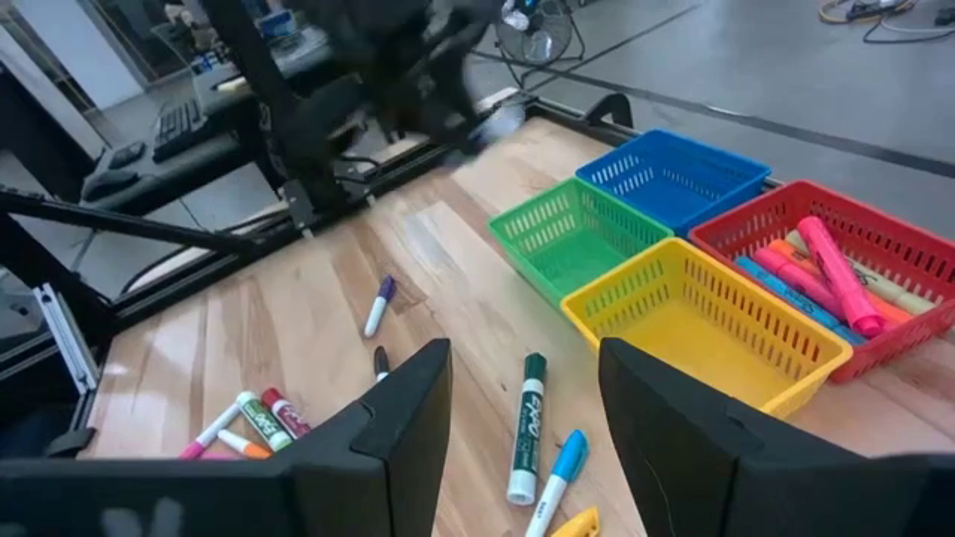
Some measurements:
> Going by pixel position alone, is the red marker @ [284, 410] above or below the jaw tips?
The red marker @ [284, 410] appears below the jaw tips in the picture.
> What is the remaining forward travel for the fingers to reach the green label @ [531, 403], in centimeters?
I'd say 20.8 cm.
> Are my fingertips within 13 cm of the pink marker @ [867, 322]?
No.
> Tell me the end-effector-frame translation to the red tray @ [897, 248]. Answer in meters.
The TCP reaches the red tray @ [897, 248] after a tool-frame translation of 0.294 m to the right, 0.050 m down and 0.236 m forward.
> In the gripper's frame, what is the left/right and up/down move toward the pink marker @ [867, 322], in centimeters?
Move 24.2 cm to the right and 8.4 cm down.
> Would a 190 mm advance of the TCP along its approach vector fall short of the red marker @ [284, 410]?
Yes.
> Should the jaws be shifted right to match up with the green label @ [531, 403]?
Yes.
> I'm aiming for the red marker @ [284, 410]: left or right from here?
Looks like left.
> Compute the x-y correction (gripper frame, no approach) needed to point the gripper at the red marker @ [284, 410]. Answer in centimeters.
To center the red marker @ [284, 410] on the tool axis, the gripper moves 18.5 cm to the left and 21.5 cm down.
